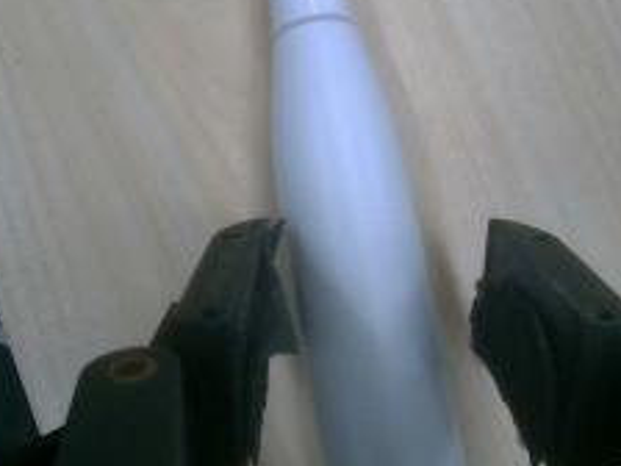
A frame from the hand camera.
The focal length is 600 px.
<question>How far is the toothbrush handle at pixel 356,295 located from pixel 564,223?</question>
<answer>~0.058m</answer>
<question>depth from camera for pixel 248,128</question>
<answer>~0.126m</answer>
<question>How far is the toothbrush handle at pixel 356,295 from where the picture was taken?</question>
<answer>~0.091m</answer>
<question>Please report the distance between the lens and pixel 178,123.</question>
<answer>~0.126m</answer>
